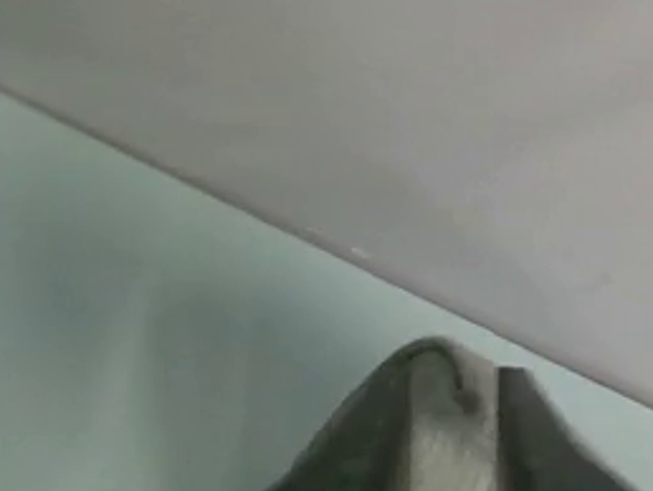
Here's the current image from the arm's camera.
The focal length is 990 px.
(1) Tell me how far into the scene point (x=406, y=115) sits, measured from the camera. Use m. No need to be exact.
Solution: 0.18
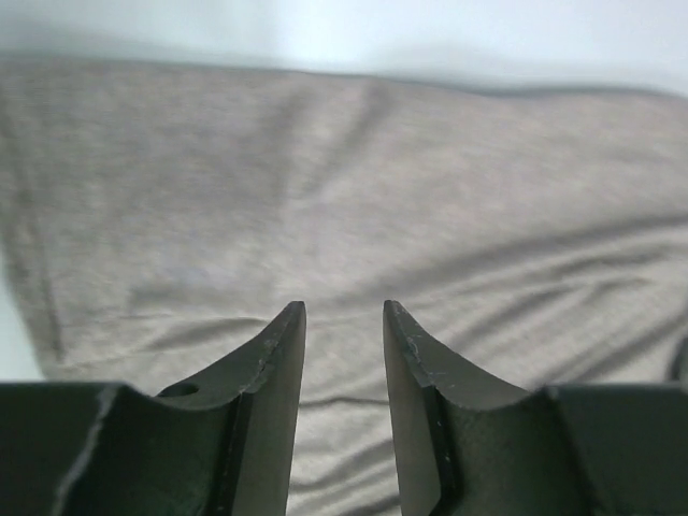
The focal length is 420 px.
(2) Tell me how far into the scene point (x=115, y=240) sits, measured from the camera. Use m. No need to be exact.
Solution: 0.19
